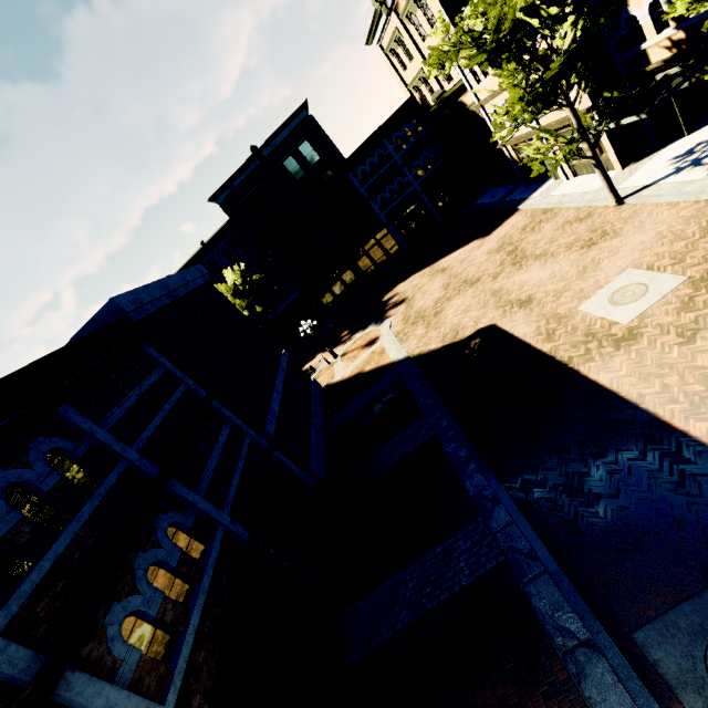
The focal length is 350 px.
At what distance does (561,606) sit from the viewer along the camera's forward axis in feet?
21.6

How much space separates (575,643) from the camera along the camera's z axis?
610cm

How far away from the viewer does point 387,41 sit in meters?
27.1

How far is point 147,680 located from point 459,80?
29.5 m

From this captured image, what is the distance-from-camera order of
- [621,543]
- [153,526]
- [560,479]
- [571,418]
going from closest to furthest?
[621,543], [153,526], [560,479], [571,418]

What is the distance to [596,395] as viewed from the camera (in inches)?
370

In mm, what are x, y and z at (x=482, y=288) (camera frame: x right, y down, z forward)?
(6638, -3390, 18234)

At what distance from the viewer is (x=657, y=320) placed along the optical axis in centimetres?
977

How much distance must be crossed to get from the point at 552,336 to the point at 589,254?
4.61m

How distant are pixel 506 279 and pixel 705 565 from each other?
1355 centimetres

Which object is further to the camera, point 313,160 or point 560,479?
point 313,160

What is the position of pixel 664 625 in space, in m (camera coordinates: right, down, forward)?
(4.94, 4.32, 5.64)

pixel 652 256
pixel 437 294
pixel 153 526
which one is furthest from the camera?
pixel 437 294

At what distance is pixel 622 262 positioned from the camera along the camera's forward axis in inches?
489

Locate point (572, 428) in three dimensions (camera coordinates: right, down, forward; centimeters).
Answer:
(567, 194, 918)

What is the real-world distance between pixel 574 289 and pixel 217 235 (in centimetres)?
3251

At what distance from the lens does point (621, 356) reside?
31.9 ft

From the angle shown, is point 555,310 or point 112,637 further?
point 555,310

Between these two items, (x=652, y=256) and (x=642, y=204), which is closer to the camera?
(x=652, y=256)

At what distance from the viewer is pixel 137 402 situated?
954 centimetres

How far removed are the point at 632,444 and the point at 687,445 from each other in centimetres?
93

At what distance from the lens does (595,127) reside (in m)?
15.0

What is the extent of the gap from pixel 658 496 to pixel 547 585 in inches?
110
